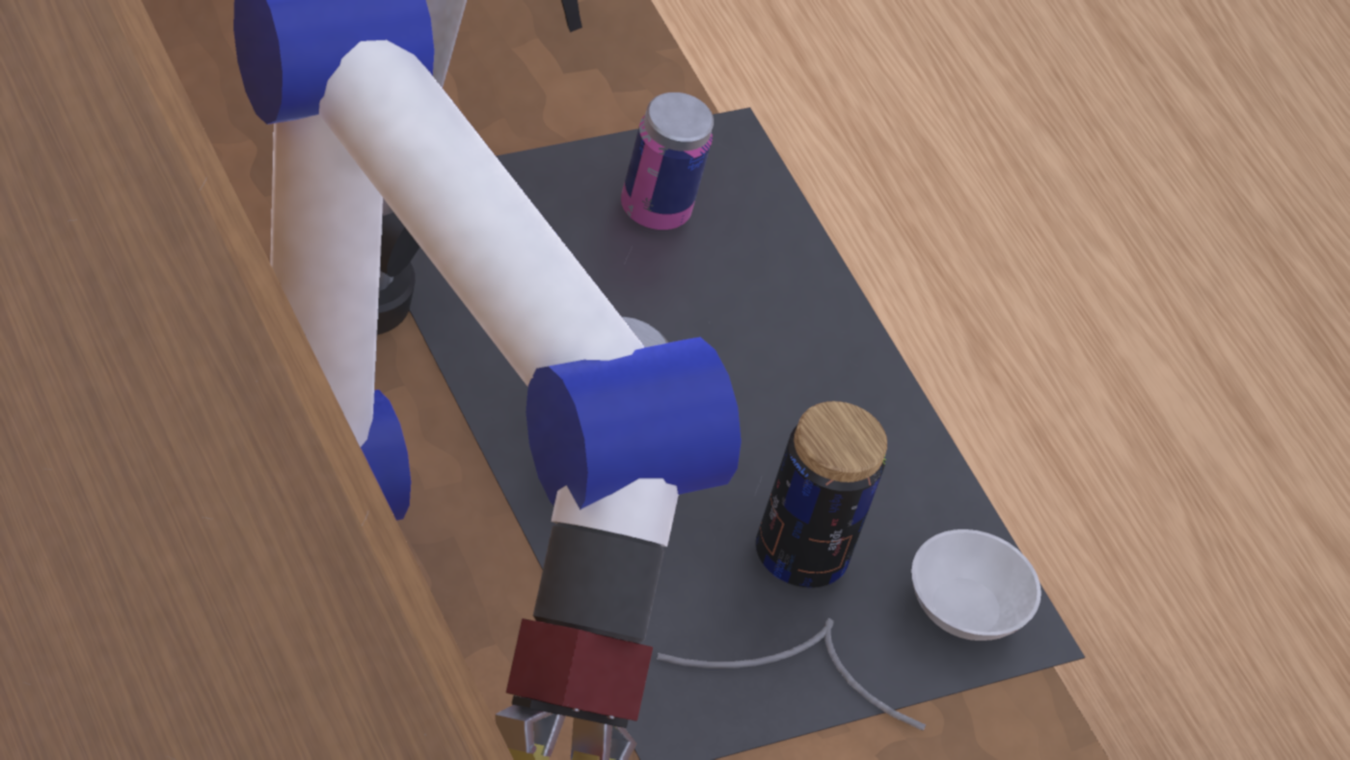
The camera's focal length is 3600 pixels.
In camera coordinates, the jar seen at (822, 495) has a depth of 266 cm.
In camera coordinates, the point at (797, 556) has a depth of 272 cm.
In camera coordinates, the bowl seen at (975, 584) has a depth of 278 cm.
In camera coordinates, the point at (64, 609) has a depth of 262 cm.
In camera coordinates, the point at (677, 276) has a depth of 294 cm.
